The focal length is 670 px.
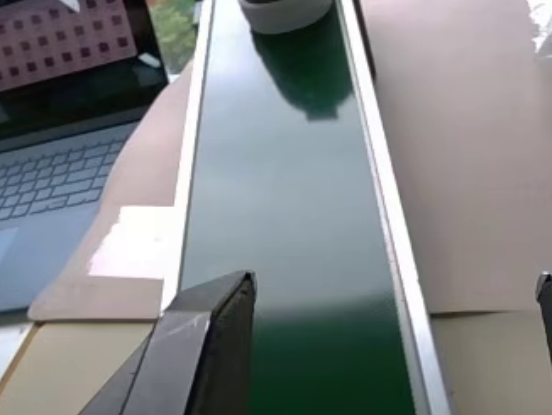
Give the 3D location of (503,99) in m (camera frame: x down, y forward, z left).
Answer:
(-0.065, 0.391, -0.136)

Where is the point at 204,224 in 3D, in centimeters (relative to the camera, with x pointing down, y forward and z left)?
(0.7, 26.3, 2.7)

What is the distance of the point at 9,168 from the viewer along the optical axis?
646 mm

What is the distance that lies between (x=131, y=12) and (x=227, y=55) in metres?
0.312

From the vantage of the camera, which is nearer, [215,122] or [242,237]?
[242,237]

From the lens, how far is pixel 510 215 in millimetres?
312

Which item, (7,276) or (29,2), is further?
(29,2)

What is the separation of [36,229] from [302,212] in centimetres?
34.9

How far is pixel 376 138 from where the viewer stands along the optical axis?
27.5 cm

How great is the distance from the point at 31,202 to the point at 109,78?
16.0 cm

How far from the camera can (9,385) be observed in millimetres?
308

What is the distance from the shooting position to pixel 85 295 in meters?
0.335

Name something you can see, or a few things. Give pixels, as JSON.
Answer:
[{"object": "green conveyor belt", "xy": [295, 280]}]

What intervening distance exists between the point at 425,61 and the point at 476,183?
13.5cm

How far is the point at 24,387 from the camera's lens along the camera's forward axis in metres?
0.302

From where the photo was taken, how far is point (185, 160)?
302 millimetres

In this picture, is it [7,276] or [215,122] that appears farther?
[7,276]

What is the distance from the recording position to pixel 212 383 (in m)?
0.072
